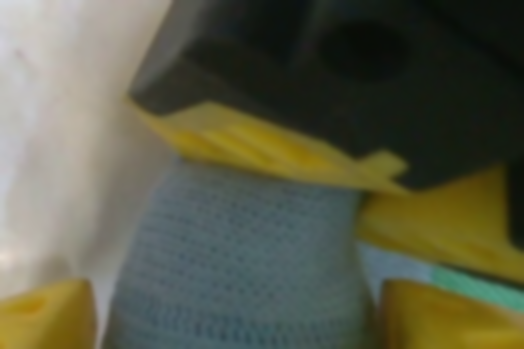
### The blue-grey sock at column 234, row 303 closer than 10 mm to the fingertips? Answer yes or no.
No.

